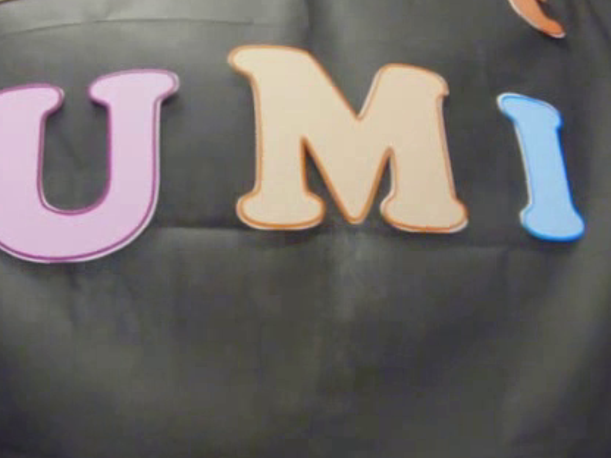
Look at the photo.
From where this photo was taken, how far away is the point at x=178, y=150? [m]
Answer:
Roughly 0.599 m.
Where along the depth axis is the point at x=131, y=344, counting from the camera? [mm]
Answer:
I'd estimate 554 mm.
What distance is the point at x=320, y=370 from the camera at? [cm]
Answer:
It's roughly 58.6 cm from the lens.
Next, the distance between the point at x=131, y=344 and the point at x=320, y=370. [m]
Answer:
~0.245 m
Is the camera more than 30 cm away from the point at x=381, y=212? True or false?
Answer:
true
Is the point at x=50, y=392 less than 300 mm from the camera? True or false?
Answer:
false
